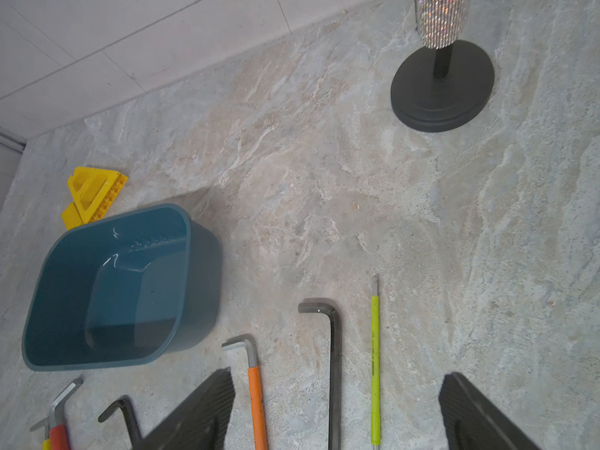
If you want to line up with the lime-green hex key, is it a left or a right move?
right
Moving forward 26 cm along where it's aimed, does the hand stay short of the lime-green hex key? (Y/N)
N
